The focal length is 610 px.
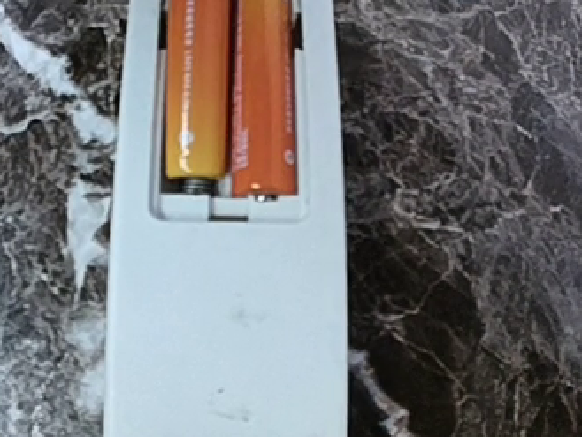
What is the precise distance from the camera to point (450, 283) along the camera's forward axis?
0.364ft

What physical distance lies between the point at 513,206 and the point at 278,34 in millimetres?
57

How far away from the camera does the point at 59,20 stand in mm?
120

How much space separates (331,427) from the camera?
8.3 cm

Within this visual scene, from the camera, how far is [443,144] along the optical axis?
0.386 feet

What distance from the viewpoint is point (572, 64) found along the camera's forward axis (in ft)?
0.409

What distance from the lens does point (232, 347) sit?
0.084m

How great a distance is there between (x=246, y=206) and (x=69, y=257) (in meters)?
0.039

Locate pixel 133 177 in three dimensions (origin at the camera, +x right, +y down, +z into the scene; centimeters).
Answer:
(-2.4, -0.6, 8.9)

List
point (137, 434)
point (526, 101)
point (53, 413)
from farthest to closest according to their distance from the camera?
1. point (526, 101)
2. point (53, 413)
3. point (137, 434)

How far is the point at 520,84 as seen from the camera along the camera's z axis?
0.402ft

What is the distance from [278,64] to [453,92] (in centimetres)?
4.3

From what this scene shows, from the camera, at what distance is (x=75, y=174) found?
112 mm

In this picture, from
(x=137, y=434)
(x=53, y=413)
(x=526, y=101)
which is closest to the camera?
(x=137, y=434)

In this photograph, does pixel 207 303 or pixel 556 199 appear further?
pixel 556 199

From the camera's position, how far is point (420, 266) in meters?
0.111

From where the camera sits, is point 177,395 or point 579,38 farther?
point 579,38

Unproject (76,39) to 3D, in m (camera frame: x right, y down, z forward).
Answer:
(-0.045, -0.038, 0.119)

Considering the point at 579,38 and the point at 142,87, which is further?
the point at 579,38

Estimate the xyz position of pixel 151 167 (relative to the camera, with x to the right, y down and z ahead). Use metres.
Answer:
(-0.021, -0.008, 0.090)

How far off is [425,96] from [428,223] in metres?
0.026

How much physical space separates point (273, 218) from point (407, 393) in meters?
0.042
